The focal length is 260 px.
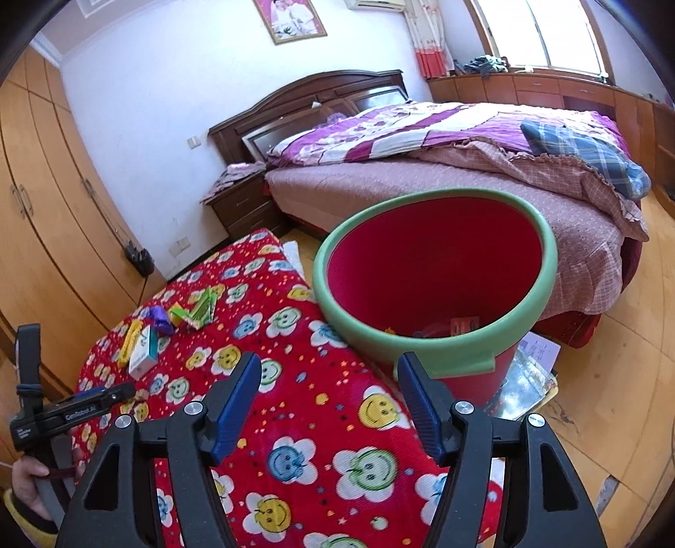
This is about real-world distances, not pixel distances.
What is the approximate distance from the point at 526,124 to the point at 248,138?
1.83m

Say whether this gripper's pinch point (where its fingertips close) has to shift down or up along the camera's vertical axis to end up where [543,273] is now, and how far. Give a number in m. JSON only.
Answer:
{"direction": "up", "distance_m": 0.048}

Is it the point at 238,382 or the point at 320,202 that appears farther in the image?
the point at 320,202

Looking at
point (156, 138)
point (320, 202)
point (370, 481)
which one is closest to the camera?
point (370, 481)

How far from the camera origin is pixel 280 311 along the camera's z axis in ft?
0.85

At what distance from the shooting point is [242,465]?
149 mm

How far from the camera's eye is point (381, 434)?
0.454 feet

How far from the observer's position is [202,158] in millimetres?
1620

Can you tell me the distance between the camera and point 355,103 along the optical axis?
1.97 m

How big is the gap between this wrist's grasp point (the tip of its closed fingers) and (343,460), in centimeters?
6.7

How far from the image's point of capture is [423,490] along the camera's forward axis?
0.10m

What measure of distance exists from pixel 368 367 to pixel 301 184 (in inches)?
47.01

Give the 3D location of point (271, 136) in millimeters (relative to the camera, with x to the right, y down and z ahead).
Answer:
(-462, -1165, 1717)

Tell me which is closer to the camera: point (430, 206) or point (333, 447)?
point (333, 447)

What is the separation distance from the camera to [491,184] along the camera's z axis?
516mm

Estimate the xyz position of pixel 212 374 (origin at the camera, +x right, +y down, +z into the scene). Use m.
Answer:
(-0.121, 0.087, 0.235)

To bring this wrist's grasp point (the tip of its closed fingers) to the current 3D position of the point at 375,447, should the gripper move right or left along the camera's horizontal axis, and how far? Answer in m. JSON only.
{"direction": "right", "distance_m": 0.025}

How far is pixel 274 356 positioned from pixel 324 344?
4.9 cm

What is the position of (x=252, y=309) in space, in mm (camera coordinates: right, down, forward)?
(-91, 24, 289)

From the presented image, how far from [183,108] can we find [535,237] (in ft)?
7.16

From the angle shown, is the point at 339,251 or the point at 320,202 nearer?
the point at 339,251

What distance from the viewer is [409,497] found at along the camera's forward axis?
102mm

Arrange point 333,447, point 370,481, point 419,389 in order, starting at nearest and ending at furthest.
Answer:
point 419,389 → point 370,481 → point 333,447

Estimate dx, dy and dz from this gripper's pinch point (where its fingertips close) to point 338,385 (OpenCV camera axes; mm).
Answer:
(4, 32, 46)

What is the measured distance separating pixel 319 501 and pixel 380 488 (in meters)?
0.04

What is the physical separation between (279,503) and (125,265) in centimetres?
159.9

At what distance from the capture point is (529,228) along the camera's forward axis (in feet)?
0.66
